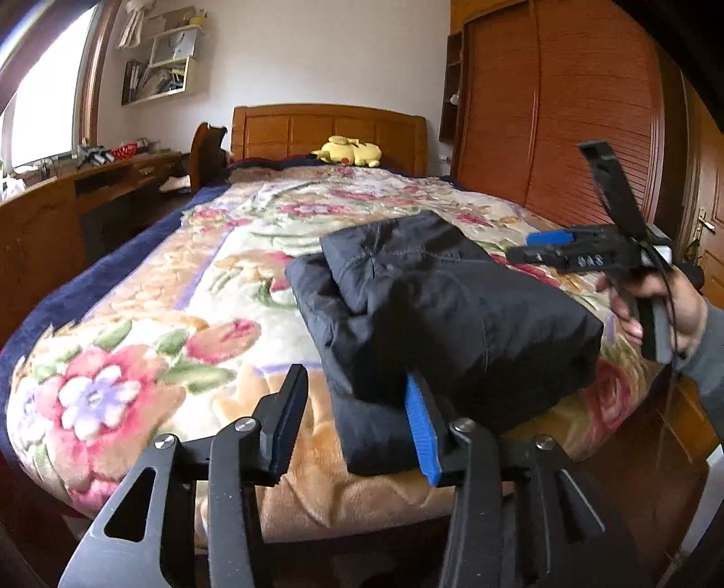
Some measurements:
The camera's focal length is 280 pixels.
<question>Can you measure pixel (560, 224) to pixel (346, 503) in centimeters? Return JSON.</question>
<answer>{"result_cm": 132.2}</answer>
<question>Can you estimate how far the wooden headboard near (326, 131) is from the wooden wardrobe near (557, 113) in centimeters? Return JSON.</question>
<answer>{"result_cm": 144.8}</answer>
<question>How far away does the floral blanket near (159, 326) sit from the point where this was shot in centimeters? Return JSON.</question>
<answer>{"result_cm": 26.4}</answer>
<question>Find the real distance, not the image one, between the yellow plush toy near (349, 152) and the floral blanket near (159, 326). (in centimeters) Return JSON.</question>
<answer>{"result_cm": 164.8}</answer>
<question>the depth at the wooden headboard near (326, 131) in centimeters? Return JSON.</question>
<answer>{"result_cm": 165.0}</answer>
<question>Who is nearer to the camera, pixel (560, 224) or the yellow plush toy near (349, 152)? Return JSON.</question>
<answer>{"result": "pixel (560, 224)"}</answer>
